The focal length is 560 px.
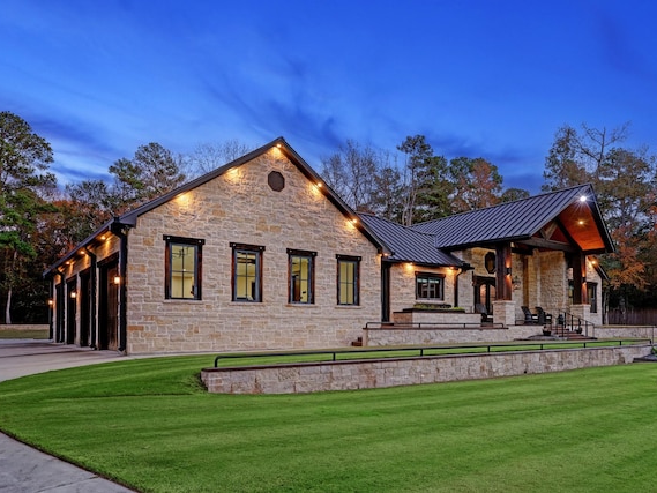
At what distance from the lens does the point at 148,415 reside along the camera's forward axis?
7968 mm

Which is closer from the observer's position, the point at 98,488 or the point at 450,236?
the point at 98,488

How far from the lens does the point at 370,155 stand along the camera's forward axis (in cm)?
4863

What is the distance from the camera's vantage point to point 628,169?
47.8m

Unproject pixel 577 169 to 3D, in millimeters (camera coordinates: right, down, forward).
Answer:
(22626, -7017, 50326)

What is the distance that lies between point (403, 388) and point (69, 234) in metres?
45.8

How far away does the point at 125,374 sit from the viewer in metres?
11.3

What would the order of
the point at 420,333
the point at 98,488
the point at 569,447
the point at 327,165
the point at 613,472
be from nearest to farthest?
1. the point at 98,488
2. the point at 613,472
3. the point at 569,447
4. the point at 420,333
5. the point at 327,165

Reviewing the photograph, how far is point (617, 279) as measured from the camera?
138 feet

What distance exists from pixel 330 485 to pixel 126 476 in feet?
5.95

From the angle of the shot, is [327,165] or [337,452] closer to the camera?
[337,452]

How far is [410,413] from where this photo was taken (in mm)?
8651

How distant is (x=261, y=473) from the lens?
17.1 feet

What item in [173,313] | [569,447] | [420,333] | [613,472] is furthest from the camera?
[420,333]

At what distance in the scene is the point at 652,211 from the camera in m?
43.3

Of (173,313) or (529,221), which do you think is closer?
(173,313)

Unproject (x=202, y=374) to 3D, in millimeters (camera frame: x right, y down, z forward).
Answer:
(-2379, 2424, 10622)

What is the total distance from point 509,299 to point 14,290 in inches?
1702

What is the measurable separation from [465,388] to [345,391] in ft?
8.79

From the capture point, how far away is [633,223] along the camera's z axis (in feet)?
151

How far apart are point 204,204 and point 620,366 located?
14.5m

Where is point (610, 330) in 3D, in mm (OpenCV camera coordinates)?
(14456, 4324, 28436)

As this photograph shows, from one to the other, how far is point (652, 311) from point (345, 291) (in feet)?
115
